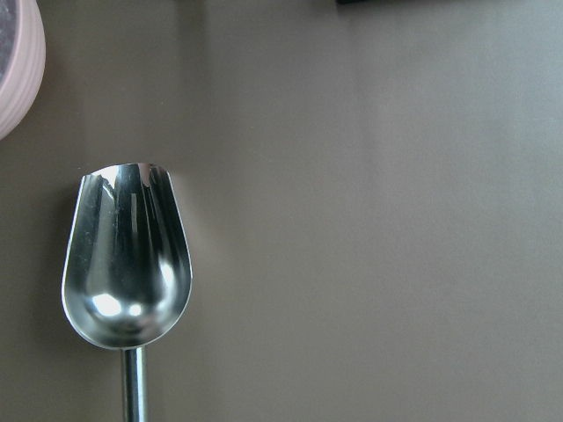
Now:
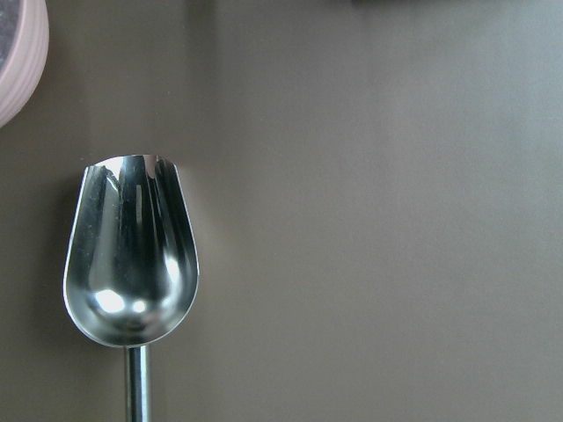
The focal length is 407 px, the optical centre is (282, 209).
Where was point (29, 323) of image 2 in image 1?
[30, 329]
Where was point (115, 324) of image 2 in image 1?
[112, 327]
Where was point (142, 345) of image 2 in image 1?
[138, 347]
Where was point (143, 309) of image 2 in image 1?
[139, 312]
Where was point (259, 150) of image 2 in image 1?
[250, 157]
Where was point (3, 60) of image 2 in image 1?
[1, 74]
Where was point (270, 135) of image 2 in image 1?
[261, 142]
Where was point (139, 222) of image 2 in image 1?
[134, 229]
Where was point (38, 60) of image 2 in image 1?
[35, 74]
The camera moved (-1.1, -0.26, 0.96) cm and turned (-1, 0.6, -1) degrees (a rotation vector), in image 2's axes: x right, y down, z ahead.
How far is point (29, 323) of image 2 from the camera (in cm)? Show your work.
Match in image 1: (30, 329)
Lens distortion: small
With the camera's turn undone = (30, 329) rotated by (1, -0.6, 1) degrees = (23, 318)
Shift in x = 23 − 29 = -6 px, too small to triangulate
Estimated depth ≈ 33.5 cm
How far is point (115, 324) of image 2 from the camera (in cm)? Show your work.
Match in image 1: (112, 327)
Lens distortion: small
With the camera's turn undone = (112, 327) rotated by (1, -0.6, 1) degrees = (106, 317)
Shift in x = 106 − 115 = -9 px, too small to triangulate
Estimated depth ≈ 30.5 cm
